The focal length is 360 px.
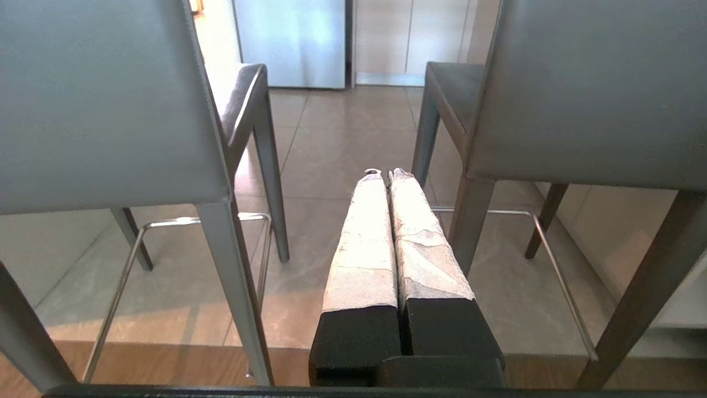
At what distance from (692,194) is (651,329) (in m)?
0.562

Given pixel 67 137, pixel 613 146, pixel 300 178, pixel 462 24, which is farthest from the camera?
pixel 462 24

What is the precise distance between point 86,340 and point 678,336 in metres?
1.425

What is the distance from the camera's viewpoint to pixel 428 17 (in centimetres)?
199.2

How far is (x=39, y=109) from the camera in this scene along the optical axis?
0.314m

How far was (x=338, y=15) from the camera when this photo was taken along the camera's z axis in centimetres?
190.6

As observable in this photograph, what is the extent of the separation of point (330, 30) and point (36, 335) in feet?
6.137

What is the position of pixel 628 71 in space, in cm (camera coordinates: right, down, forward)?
(29.7, -14.5, 38.3)

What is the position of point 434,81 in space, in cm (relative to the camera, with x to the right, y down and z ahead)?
(14.8, -22.9, 66.0)

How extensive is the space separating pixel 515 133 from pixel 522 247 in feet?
2.571

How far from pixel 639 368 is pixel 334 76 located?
190.3 cm

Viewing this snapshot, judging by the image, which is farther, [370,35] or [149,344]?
[370,35]

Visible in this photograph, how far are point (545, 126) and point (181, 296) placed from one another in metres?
0.912

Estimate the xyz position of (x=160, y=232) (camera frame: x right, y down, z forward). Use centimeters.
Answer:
(-61.3, 8.9, 110.9)

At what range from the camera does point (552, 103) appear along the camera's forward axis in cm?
40.6

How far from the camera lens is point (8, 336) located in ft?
1.619

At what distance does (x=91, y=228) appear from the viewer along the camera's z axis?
3.475 feet

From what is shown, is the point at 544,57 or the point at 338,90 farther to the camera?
the point at 338,90

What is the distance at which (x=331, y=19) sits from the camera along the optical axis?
75.49 inches

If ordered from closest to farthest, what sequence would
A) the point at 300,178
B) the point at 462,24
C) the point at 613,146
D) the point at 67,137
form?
the point at 67,137 → the point at 613,146 → the point at 300,178 → the point at 462,24

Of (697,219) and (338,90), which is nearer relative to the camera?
(697,219)

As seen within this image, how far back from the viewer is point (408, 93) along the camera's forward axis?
7.102ft

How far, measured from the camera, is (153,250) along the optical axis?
104.8 cm
